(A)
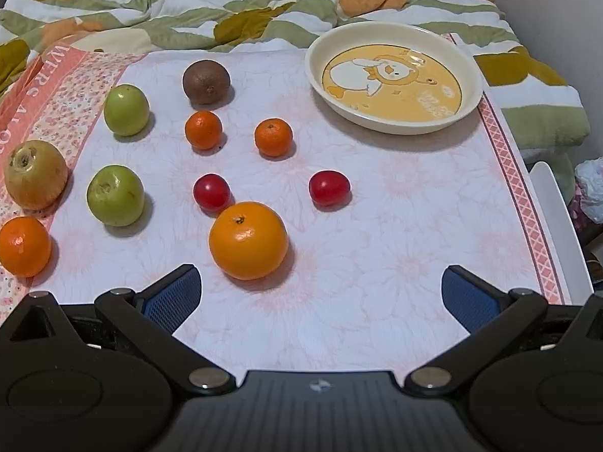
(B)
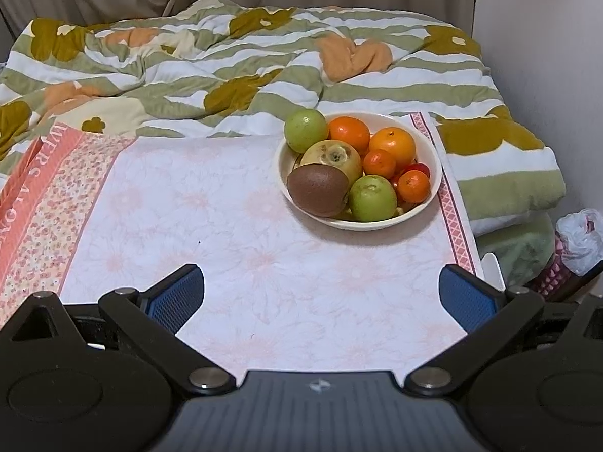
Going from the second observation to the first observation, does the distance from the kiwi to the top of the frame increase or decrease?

decrease

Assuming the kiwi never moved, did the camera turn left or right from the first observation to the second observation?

left

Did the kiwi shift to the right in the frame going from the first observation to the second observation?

yes

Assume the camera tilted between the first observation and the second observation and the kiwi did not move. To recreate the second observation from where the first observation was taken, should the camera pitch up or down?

up

